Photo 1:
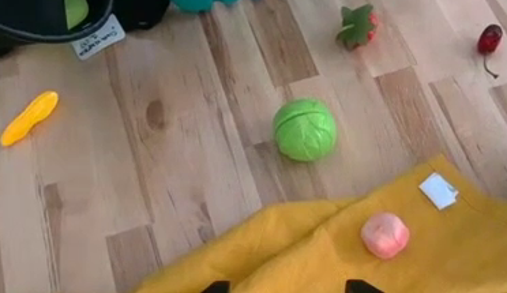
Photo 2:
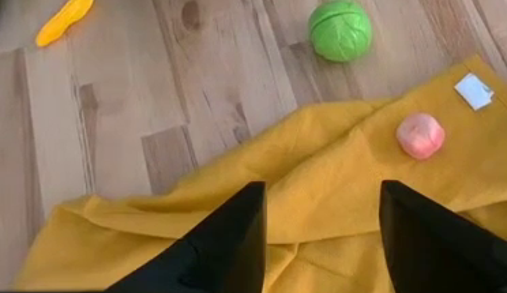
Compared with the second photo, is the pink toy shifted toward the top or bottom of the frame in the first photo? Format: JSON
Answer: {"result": "bottom"}
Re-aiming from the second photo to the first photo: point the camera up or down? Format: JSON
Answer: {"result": "up"}
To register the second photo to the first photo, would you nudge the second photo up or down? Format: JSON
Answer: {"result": "down"}
